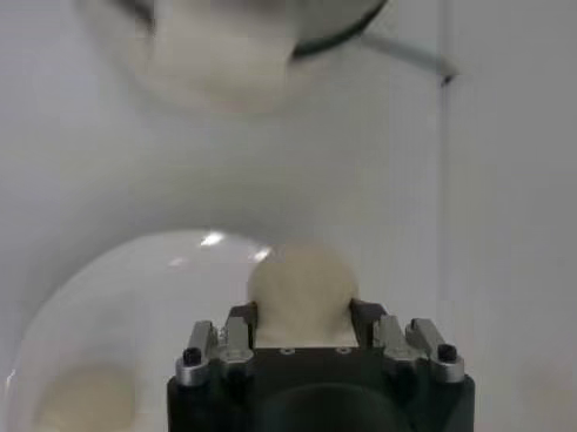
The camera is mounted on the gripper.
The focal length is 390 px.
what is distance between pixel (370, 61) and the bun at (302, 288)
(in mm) 363 millimetres.
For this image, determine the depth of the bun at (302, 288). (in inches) 9.2 inches.
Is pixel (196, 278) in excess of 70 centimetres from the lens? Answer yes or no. No.
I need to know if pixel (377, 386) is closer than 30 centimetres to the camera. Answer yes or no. Yes.
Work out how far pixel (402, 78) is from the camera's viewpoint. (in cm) 50.2 centimetres.
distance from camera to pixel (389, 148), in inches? 19.2 inches.
